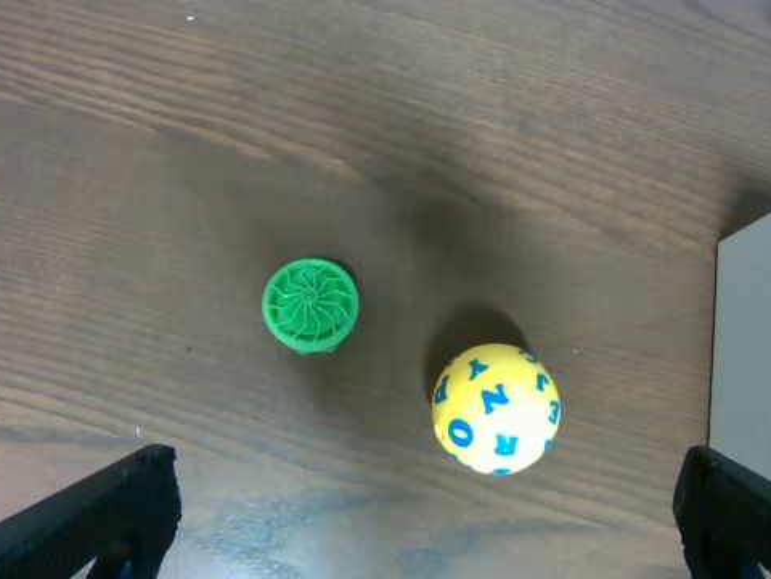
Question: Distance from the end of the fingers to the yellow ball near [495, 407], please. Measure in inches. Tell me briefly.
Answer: The yellow ball near [495, 407] sits 6in from the gripper's fingertips.

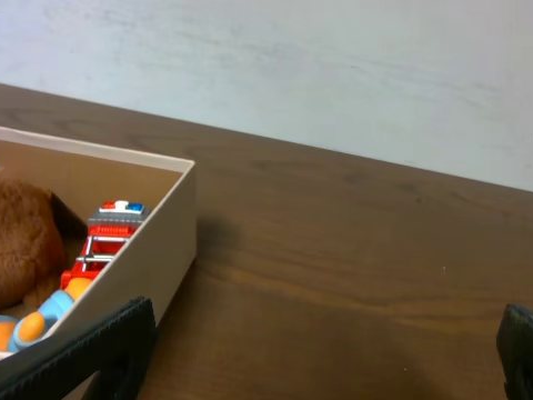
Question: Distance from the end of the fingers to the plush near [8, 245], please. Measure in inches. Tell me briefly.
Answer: The plush near [8, 245] sits 10in from the gripper's fingertips.

